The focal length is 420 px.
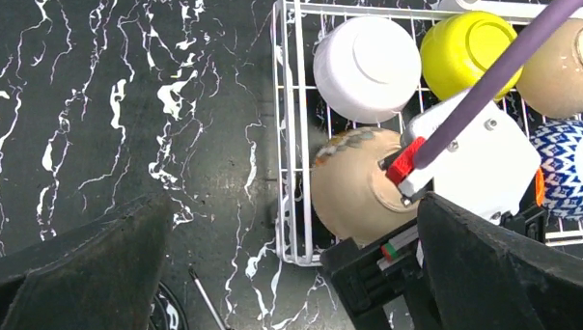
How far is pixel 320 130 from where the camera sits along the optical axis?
466 millimetres

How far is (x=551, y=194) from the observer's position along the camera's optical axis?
0.439 m

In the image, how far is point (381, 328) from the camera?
10.31 inches

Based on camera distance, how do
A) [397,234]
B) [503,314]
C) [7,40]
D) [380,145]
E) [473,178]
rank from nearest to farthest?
[503,314] < [473,178] < [397,234] < [380,145] < [7,40]

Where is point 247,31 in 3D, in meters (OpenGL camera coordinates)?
(-0.049, 0.151, -0.467)

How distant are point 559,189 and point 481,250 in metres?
0.409

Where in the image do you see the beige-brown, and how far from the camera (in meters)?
(352, 189), 0.352 meters

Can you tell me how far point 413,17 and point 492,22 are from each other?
0.085m

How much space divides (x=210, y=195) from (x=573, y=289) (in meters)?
0.388

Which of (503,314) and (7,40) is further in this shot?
(7,40)

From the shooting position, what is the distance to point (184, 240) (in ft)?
1.380

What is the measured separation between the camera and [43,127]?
410 millimetres

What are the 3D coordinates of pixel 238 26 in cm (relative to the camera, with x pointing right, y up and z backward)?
(-5.9, 15.6, -46.6)

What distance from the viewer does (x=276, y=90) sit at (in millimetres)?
453

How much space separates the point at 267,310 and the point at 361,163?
7.25 inches

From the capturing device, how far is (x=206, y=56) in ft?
1.487

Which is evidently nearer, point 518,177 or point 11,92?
point 518,177

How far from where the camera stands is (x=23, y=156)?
403mm

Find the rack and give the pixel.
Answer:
[290, 107]
